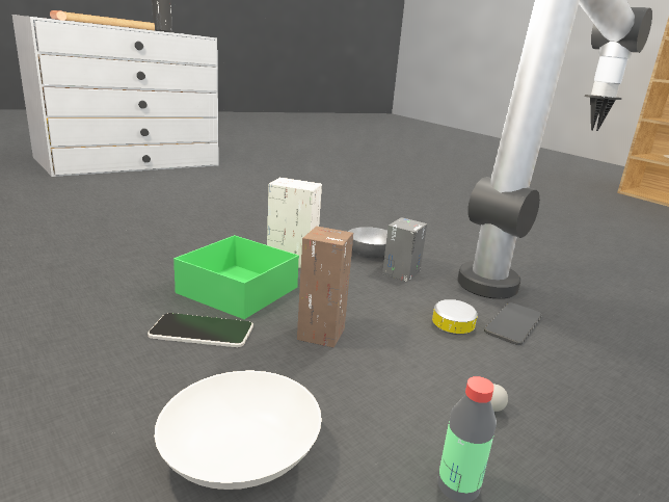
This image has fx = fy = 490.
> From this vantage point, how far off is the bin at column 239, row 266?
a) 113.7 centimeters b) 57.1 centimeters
a
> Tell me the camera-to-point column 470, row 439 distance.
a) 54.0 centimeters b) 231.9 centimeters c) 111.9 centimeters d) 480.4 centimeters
a
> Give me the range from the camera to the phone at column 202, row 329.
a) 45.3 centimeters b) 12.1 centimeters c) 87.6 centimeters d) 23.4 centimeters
c
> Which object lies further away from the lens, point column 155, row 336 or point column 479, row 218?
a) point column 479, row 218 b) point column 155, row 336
a
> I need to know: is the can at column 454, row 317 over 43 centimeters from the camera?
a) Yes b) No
a
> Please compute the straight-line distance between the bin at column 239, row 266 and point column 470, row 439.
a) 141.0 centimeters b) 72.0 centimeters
b
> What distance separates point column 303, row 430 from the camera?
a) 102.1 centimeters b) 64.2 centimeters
b
